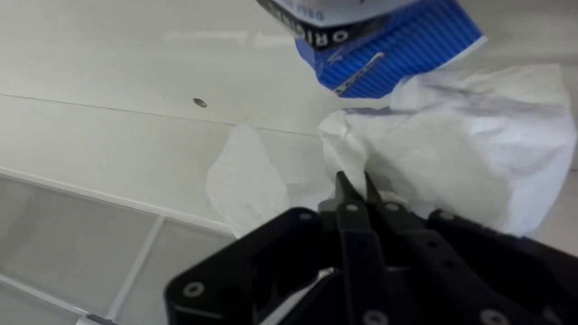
estimated 3D distance, the surface at x=21, y=189 to the surface at x=271, y=140: 310 mm
estimated 3D distance, the surface at x=72, y=302 to the surface at x=97, y=38: 236 mm
estimated 3D distance, the surface at x=95, y=278 to the surface at x=72, y=124: 204 mm
estimated depth of the surface at x=72, y=124: 408 mm
estimated depth of the surface at x=95, y=278: 309 mm
